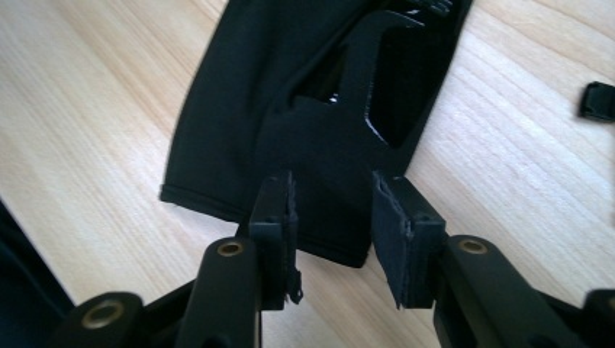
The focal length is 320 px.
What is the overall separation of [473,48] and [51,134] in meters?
0.202

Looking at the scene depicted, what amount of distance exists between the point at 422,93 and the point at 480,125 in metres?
0.027

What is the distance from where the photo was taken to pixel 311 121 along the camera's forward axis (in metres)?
0.122

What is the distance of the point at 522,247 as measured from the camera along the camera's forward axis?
120mm

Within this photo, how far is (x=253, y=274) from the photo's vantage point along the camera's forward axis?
6.2 cm

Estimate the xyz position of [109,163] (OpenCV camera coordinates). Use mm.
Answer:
(-94, -5, 149)

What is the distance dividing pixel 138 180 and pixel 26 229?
6.2cm

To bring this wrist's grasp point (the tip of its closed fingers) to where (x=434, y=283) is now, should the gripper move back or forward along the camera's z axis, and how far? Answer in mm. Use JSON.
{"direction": "back", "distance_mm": 40}

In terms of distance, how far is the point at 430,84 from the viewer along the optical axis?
126mm

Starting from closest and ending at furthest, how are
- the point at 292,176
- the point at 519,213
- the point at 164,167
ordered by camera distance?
the point at 292,176 < the point at 519,213 < the point at 164,167

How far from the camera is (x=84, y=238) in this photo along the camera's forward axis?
146 millimetres

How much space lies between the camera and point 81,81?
0.157m

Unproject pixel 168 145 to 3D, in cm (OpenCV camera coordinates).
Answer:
(-6.4, -1.3, 14.6)

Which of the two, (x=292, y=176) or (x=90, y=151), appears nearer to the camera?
(x=292, y=176)

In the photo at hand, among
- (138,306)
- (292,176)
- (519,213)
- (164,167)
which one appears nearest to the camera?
(138,306)

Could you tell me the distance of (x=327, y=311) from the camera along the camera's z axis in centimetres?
12.7

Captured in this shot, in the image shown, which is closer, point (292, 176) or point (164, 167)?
point (292, 176)

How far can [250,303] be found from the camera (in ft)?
0.177

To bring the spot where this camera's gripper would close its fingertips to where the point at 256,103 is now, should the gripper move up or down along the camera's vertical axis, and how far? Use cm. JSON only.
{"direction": "up", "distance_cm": 3.5}

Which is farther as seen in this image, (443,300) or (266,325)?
(266,325)

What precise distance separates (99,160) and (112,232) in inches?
1.40

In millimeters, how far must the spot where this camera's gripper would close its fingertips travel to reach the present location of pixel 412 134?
41

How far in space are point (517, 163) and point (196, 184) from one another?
12.9cm

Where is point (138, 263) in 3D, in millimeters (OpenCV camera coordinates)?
(-76, 40, 141)

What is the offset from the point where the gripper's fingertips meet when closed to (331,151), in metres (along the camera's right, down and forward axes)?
(0.000, -0.015, 0.005)

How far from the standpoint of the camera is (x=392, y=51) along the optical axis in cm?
12.4

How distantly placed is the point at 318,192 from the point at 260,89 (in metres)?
0.054
